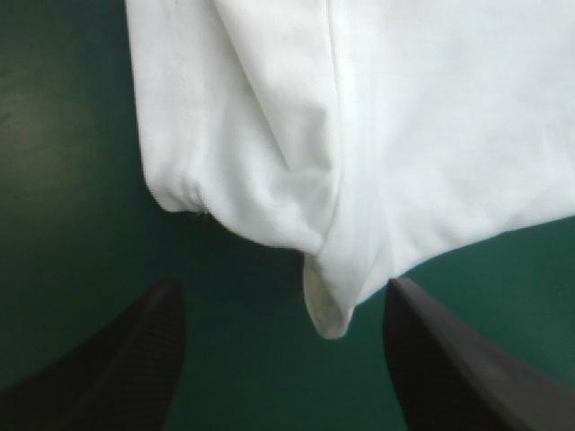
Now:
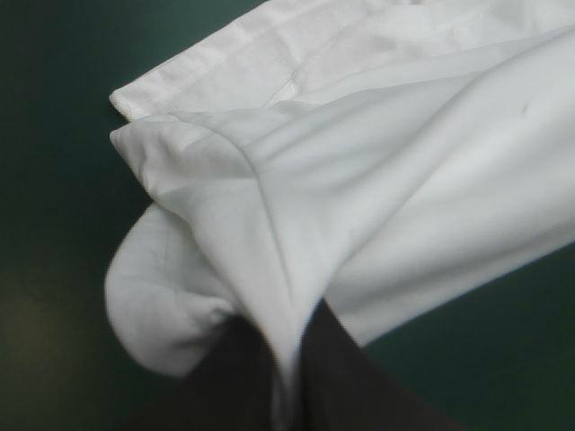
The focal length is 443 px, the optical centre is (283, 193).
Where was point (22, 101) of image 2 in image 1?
out of view
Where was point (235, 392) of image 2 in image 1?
on the gripper
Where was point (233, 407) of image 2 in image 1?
on the gripper
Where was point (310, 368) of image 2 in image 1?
on the gripper
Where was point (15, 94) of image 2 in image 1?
out of view
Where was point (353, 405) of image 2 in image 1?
on the gripper
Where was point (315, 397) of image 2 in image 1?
on the gripper
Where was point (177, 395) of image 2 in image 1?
on the gripper
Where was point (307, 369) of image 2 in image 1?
on the gripper
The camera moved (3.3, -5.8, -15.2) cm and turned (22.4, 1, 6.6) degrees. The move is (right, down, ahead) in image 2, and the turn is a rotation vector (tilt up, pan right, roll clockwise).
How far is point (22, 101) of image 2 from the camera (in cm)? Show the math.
Match in image 1: out of view, so can't triangulate
Estimated depth: about 29.1 cm
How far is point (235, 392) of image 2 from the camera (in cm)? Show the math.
Match in image 1: it moves with the camera, so can't triangulate
Estimated depth: about 6.8 cm
